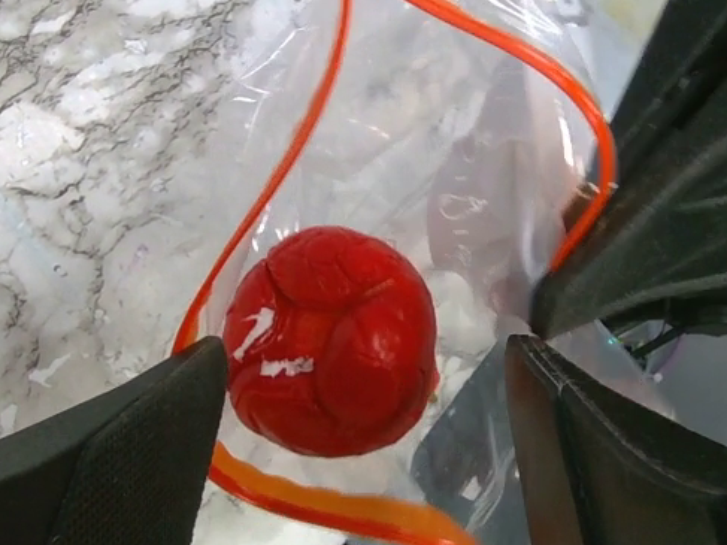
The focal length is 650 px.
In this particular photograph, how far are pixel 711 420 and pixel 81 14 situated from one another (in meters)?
0.651

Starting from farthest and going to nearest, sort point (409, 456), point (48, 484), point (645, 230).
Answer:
1. point (409, 456)
2. point (645, 230)
3. point (48, 484)

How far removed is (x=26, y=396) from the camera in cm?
27.3

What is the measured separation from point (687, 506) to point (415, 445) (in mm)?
350

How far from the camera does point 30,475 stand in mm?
73

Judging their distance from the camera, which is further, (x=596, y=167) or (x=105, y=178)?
(x=105, y=178)

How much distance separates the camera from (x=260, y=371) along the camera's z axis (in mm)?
152

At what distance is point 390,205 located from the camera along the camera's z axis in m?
0.404

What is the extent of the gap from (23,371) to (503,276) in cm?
22.2

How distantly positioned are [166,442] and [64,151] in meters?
0.223

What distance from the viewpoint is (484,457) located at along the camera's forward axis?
0.435 meters

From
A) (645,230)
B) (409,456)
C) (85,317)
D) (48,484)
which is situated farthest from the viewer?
(409,456)

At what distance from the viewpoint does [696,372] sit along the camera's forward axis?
62.9 centimetres

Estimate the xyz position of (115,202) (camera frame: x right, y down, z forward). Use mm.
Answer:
(-114, -32, 304)

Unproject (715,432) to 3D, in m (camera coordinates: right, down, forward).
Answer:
(0.364, 0.165, 0.645)

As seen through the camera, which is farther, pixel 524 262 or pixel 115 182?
pixel 115 182

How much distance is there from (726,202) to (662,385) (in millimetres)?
510

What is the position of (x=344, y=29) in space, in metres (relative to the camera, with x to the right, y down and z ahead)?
(-0.011, -0.150, 0.398)

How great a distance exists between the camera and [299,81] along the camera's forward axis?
375mm

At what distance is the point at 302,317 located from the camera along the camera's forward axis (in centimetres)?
15.4

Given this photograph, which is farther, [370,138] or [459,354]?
[459,354]

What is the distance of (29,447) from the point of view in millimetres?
86

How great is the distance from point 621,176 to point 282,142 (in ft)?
0.856
